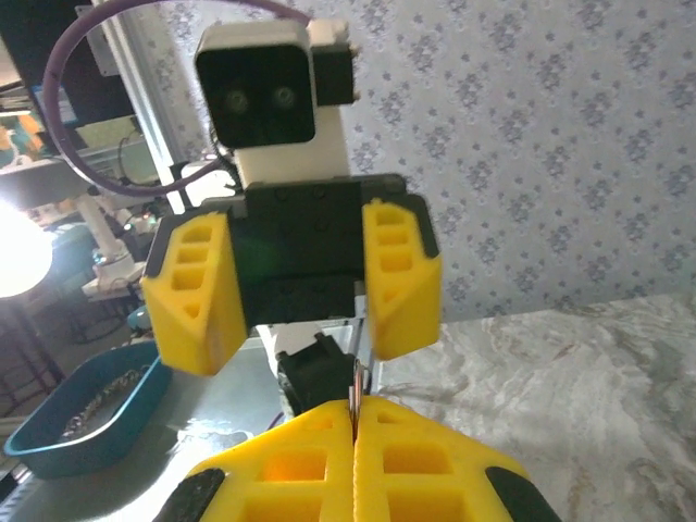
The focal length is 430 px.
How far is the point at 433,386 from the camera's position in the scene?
58.1cm

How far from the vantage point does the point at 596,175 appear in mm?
651

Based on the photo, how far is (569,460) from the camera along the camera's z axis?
43.1 cm

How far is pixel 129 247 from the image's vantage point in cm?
130.4

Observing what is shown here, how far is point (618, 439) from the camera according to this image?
43.9 centimetres

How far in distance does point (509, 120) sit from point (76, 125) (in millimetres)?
758

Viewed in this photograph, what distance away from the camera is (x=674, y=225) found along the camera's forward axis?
666mm

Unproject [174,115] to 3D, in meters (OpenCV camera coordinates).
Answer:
(-0.289, -0.241, 0.698)

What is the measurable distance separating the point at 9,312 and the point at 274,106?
161.0 cm

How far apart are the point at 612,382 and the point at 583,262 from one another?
9.96 inches

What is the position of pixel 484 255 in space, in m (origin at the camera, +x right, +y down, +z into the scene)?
(0.230, -0.011, 0.724)

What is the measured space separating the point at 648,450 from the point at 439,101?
50.9 centimetres

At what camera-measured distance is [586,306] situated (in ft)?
2.200

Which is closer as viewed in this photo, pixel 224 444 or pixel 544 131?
pixel 224 444

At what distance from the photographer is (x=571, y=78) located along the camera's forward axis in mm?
604

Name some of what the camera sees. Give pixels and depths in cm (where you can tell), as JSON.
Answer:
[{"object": "blue tray", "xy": [82, 424], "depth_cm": 67.4}, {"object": "key", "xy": [355, 394]}]

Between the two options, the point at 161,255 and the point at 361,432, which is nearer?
the point at 361,432

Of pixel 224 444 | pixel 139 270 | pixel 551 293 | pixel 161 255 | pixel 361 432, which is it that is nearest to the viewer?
pixel 361 432
